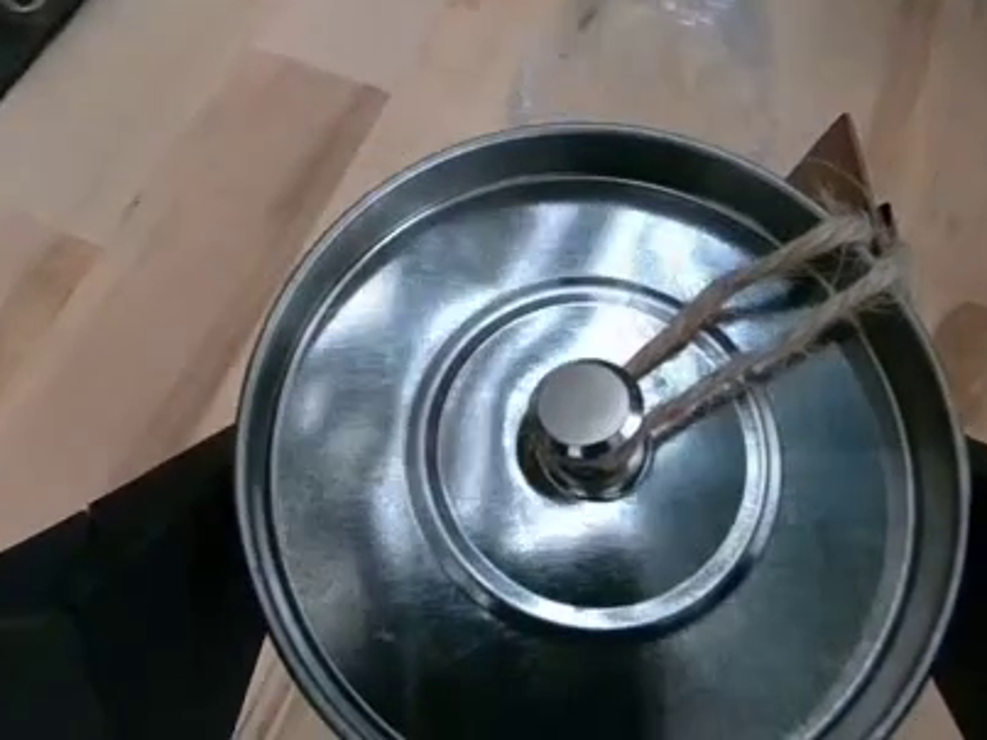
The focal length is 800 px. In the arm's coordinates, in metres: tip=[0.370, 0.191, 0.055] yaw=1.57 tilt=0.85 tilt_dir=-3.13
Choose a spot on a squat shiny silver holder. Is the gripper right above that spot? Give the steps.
Squat shiny silver holder: at (574, 349)
Where the gripper would land: (591, 438)
Gap right in the image: about -0.004 m
Gap up in the image: about 0.002 m
Image right, in the arm's axes = (cos(yaw), sin(yaw)) = (cos(1.57), sin(1.57)) = (0.001, 1.000)
Image up, in the arm's axes = (-sin(yaw), cos(yaw)) = (-1.000, 0.001)
Move = gap right * image right + gap up * image up = -0.004 * (0.001, 1.000) + 0.002 * (-1.000, 0.001) = (-0.002, -0.004) m
New position = tip + move = (0.370, 0.191) + (-0.002, -0.004) = (0.368, 0.187) m
Distance to move = sqrt((-0.002)^2 + (-0.004)^2) = 0.004 m
Lined up (within 0.02 m)? 0.004 < 0.02, so yes
